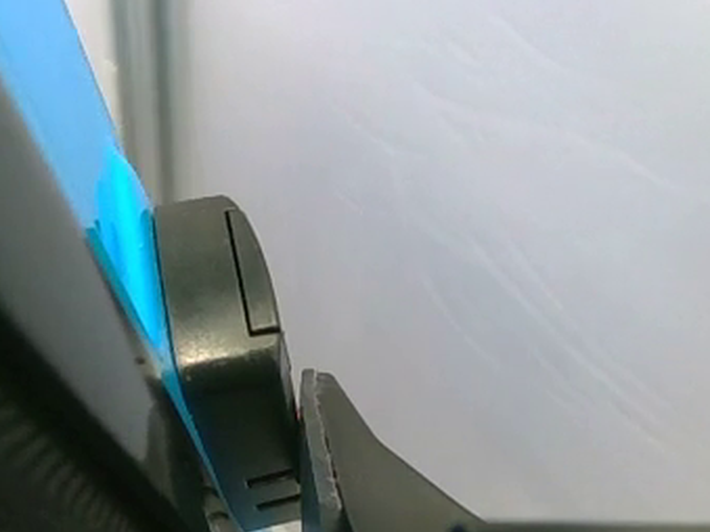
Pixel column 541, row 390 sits 30.1 cm from the camera.
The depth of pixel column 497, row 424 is 32.8 cm.
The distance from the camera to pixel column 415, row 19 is 29.2 cm.
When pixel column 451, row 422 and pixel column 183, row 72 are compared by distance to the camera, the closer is pixel column 451, row 422.
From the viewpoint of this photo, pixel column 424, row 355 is 35.2 cm away.
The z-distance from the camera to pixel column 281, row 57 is 37.0 cm.
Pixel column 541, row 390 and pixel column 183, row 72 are 26.6 cm apart.
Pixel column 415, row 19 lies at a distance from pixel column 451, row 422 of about 16.4 cm.
